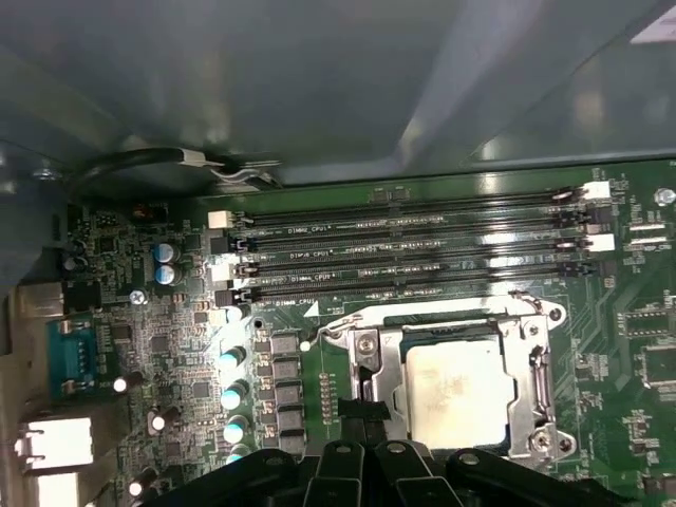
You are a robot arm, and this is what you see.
Need depth of the spot at [109, 463] from the camera. Answer in metres. Round it.

0.17 metres

From this vantage point, how far off is the green motherboard at [634, 421]? Answer in metres. Round it.

0.18 metres

Which is closer to the camera if you compare the spot at [153, 22] and the spot at [167, 237]?

the spot at [153, 22]

Estimate how far from the lens the spot at [420, 251] is. Answer in metres. Round it.

0.18 metres

What is the depth value of the spot at [549, 290]? Answer in metres. Round it.

0.18 metres

distance the spot at [210, 310] and the green motherboard at [634, 421]
Answer in metres. Round it.

0.19 metres

How far is the spot at [167, 237] away from the spot at [109, 463]? Answer in metres. Round it.

0.10 metres

